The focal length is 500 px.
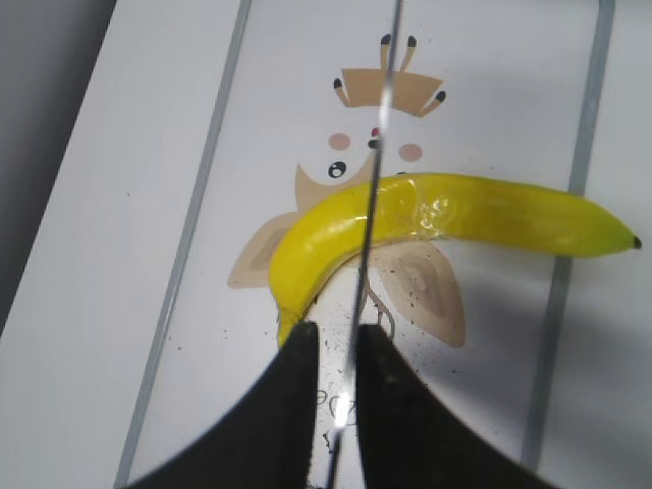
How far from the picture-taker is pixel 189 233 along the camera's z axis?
31.3 cm

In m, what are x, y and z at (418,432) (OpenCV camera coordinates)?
(0.013, 0.030, 0.074)

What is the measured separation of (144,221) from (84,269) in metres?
0.054

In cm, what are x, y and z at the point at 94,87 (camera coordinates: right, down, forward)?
(-16.6, -10.0, 35.6)

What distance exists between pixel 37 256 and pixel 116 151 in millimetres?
91

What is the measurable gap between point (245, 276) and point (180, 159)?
9.2cm

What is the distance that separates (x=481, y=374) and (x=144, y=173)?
243 millimetres

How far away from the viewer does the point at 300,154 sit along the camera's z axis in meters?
0.303

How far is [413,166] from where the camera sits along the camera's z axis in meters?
0.284

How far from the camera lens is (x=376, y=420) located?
87 millimetres

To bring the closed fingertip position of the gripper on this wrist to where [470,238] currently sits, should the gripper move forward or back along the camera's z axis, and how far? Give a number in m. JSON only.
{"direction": "forward", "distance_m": 0.128}

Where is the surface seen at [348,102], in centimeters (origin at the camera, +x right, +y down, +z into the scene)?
(1.2, -7.6, 29.8)

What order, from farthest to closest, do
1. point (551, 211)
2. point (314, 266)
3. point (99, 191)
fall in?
point (99, 191) → point (314, 266) → point (551, 211)

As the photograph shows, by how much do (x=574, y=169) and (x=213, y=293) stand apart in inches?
8.47

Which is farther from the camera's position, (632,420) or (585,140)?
(585,140)

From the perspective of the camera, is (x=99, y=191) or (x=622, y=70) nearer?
(x=622, y=70)

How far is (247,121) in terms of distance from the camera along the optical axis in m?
0.315

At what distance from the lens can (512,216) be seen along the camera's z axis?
23.5 cm

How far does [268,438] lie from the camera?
7.2 cm

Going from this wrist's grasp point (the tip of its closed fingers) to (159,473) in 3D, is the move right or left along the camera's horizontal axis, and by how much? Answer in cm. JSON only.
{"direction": "left", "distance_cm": 2.4}

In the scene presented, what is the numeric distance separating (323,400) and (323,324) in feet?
0.136

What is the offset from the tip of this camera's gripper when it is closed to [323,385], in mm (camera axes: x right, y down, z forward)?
(-5, 55, 159)

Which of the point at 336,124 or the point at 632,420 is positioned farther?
the point at 336,124

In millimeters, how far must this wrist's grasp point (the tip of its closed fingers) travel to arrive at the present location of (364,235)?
140

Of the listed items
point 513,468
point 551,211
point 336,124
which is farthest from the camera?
point 336,124

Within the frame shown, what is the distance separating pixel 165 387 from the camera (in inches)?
11.97

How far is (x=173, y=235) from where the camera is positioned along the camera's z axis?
322 mm
